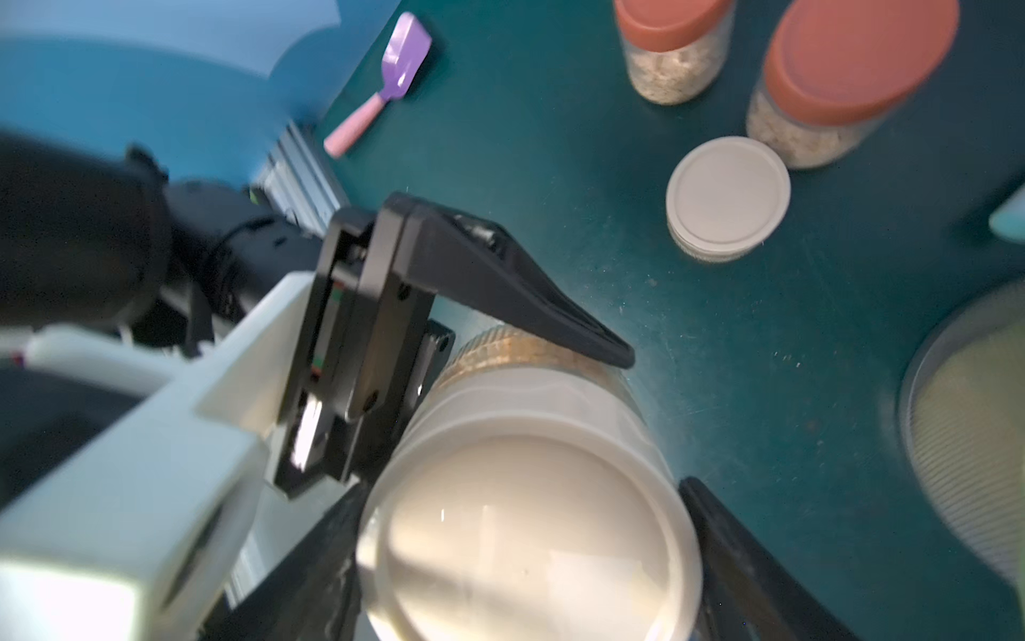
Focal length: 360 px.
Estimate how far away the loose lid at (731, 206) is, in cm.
25.4
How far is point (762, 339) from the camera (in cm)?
31.3
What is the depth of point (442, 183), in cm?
46.1
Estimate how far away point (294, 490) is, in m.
0.126
